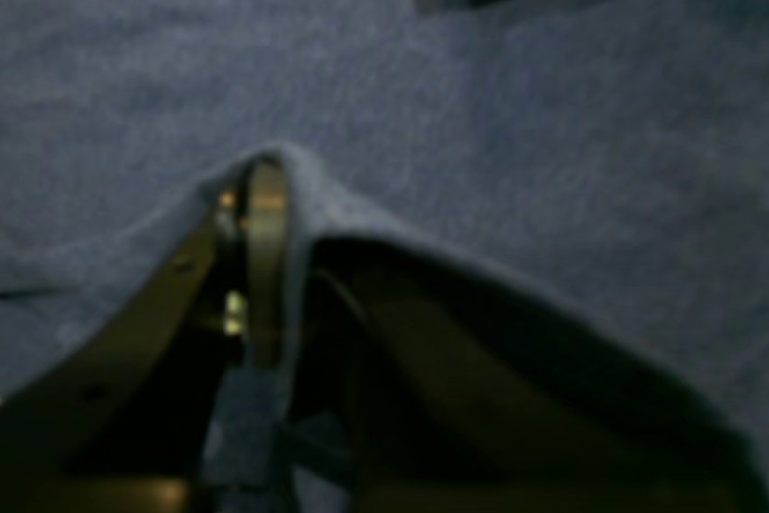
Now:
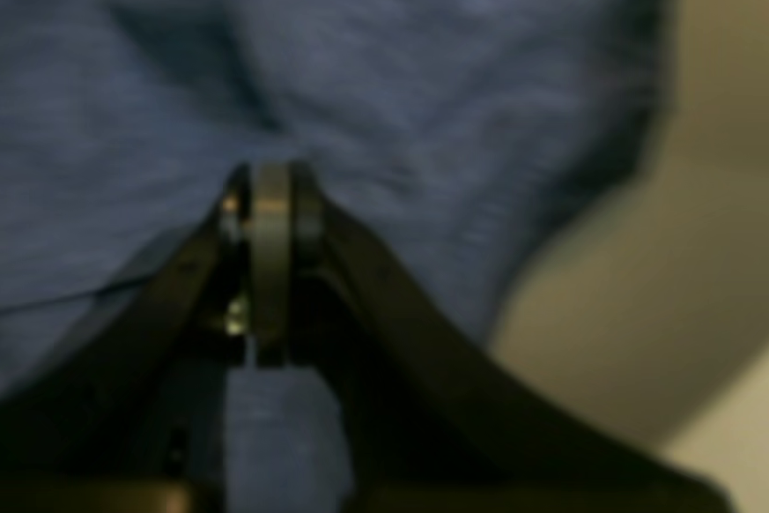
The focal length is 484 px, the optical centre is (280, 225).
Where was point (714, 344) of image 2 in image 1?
out of view
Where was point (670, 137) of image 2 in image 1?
out of view
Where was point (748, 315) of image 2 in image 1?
out of view
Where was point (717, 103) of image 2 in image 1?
out of view
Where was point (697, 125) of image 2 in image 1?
out of view
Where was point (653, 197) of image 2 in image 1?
out of view
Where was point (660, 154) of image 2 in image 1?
out of view
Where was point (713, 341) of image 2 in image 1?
out of view
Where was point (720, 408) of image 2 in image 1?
out of view
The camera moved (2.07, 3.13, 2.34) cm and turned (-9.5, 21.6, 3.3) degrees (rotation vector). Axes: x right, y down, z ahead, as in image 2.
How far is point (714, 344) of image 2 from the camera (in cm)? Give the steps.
In image 1: out of view, so can't triangulate
Depth ≈ 16.7 cm
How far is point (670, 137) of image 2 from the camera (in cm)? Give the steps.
In image 1: out of view, so can't triangulate
Depth ≈ 16.7 cm
